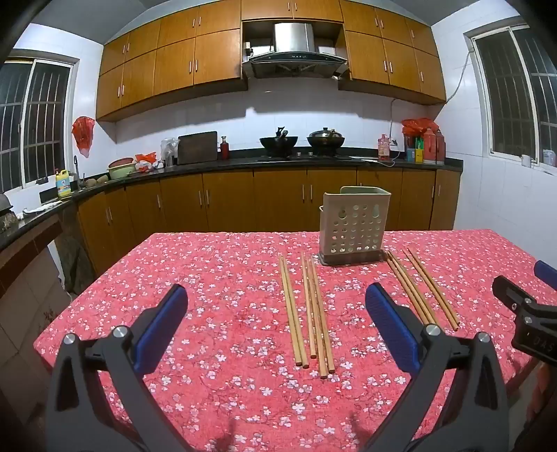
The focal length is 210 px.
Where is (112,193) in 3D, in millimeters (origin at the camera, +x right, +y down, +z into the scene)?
(-1334, -272, 1331)

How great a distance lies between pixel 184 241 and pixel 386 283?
492 millimetres

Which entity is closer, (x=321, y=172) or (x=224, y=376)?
(x=224, y=376)

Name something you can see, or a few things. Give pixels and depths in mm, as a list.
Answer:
- beige perforated utensil holder [353,222]: 387 mm
- red flowered cloth [208,264]: 432 mm

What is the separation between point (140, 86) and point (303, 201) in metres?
1.869

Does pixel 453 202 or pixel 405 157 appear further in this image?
pixel 405 157

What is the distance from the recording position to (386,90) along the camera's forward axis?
156.2 cm

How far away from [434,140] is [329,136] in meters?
1.113

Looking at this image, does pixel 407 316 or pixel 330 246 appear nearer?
pixel 407 316

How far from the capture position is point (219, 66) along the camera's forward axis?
4.484ft

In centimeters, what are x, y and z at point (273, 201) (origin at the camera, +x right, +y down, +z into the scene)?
(-3.1, -18.3, 156.3)

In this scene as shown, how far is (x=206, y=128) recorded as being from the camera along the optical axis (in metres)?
1.897

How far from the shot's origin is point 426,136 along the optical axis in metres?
1.575

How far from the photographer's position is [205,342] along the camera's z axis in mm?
236

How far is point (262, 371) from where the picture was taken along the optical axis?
19.8cm

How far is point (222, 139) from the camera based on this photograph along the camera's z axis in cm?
189.7

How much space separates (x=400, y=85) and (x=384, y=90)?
208 millimetres

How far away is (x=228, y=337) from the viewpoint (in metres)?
0.248
